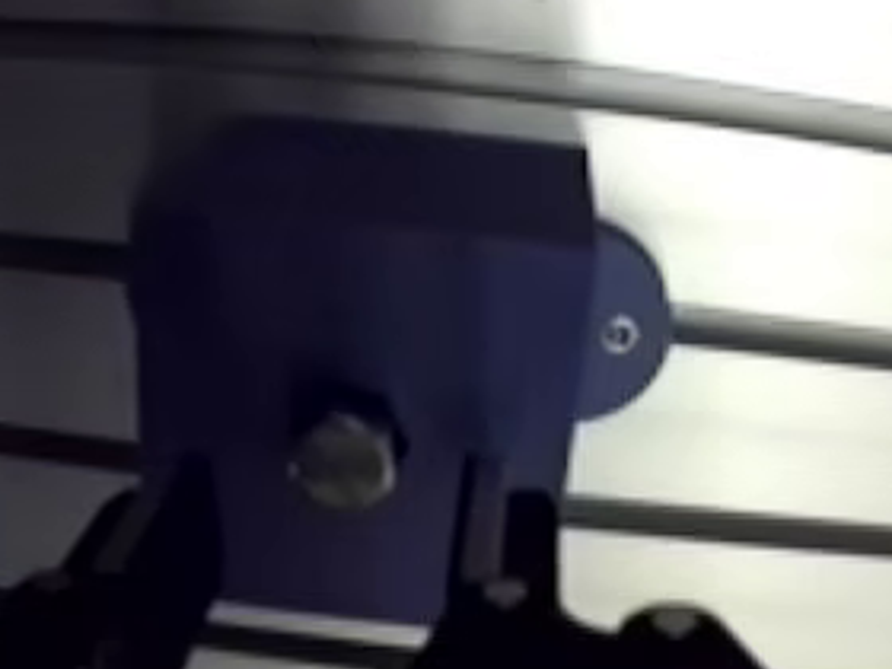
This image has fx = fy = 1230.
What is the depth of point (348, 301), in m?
0.192
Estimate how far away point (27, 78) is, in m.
0.244
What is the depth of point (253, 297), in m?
0.191
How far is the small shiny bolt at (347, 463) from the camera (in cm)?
20.5
